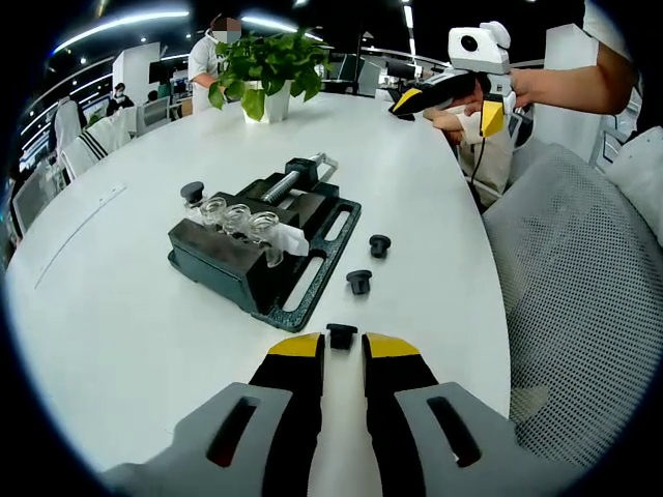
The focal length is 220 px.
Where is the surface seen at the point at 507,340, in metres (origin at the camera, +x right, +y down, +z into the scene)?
(0.137, 0.081, 0.128)

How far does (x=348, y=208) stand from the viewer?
0.756ft

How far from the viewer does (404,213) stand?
0.243 meters

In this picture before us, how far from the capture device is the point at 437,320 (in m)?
0.144

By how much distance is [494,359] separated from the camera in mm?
117

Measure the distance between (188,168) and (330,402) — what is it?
393mm

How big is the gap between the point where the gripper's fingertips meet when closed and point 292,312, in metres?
0.041

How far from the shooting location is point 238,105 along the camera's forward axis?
891 millimetres

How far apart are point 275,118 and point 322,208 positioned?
49.2cm

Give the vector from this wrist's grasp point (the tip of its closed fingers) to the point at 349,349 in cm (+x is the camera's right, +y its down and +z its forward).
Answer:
(0.2, 0.9, 0.9)

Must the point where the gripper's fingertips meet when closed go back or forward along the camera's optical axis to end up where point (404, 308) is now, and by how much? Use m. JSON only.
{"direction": "forward", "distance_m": 0.035}

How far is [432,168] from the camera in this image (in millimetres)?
375

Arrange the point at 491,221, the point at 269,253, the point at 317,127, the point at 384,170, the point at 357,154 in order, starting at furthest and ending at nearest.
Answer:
the point at 317,127 → the point at 357,154 → the point at 384,170 → the point at 491,221 → the point at 269,253

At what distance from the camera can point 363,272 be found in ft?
0.504

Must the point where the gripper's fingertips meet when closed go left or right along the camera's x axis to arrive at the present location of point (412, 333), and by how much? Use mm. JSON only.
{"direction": "right", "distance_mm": 46}

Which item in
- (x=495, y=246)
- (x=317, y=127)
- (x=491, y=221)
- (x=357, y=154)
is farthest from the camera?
(x=317, y=127)

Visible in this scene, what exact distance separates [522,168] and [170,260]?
1395 millimetres

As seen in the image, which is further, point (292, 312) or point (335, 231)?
point (335, 231)

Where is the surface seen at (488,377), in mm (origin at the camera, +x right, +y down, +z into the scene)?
(105, 97, 107)

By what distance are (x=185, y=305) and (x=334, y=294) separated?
0.114 meters

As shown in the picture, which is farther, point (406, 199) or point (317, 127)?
point (317, 127)

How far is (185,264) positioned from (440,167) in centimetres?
44.0

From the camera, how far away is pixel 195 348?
10.8cm

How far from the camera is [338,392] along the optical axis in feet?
0.338

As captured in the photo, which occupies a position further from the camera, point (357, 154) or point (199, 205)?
point (357, 154)

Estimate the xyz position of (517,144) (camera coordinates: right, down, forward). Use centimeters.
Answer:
(199.7, -109.0, 169.0)

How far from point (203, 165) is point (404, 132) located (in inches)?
21.86
